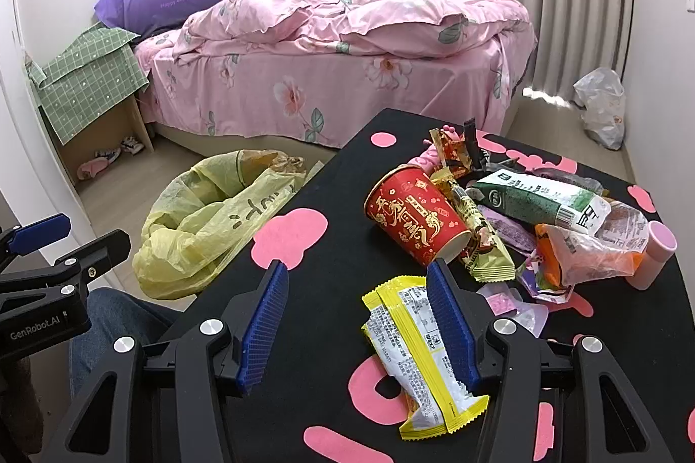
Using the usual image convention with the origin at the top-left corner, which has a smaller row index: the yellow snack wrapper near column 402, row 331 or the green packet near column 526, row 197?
The green packet
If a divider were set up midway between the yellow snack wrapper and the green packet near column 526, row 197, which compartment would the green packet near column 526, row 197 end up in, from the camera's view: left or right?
Right
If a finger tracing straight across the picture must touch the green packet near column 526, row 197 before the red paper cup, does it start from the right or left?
Right
